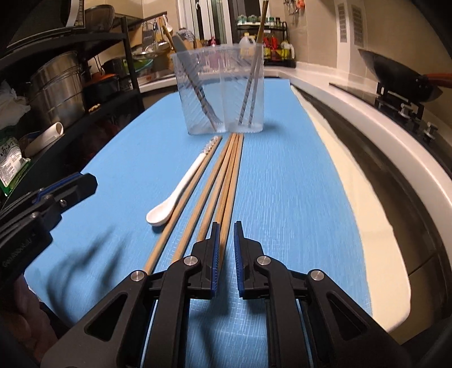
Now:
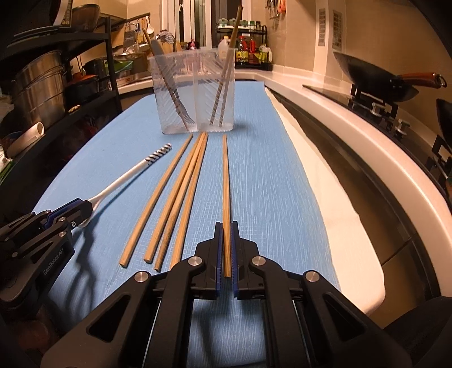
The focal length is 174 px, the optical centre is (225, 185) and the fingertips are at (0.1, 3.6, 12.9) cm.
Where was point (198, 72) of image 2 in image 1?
[224, 70]
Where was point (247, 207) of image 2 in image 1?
[283, 219]
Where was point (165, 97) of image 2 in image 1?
[190, 96]
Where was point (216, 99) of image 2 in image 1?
[245, 98]
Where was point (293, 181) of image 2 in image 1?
[329, 190]
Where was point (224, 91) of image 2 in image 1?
[253, 89]
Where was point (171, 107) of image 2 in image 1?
[197, 106]
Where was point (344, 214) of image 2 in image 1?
[379, 226]
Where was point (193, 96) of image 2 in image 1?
[220, 94]
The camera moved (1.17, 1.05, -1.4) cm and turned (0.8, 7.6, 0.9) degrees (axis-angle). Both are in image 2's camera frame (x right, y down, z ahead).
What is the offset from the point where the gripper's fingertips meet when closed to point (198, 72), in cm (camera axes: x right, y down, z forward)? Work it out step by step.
Match in image 1: (224, 70)
Lens distortion: too large to triangulate
Estimated depth: about 24.1 cm
Right of the camera: about -4.4 cm
Down from the camera: about -18.6 cm
Offset = (right, down, depth) - fingertips = (-4.4, -18.6, 24.1) - (0.1, 3.6, 12.9) = (-4.5, -22.2, 11.2) cm
Between the fingers? no
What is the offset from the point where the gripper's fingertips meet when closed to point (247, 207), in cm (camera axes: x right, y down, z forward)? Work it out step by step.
Match in image 1: (283, 219)
Lens distortion: too large to triangulate
Estimated depth: about 17.3 cm
Right of the camera = (x - centre x) * depth / focal length = (247 - 225) * 17.3 / 174 = 2.2 cm
Down from the camera = (y - centre y) * depth / focal length = (207 - 185) * 17.3 / 174 = 2.2 cm
Offset = (right, down, depth) - fingertips = (2.2, 2.2, 17.3) - (0.1, 3.6, 12.9) = (2.1, -1.4, 4.4) cm
Between the fingers? no
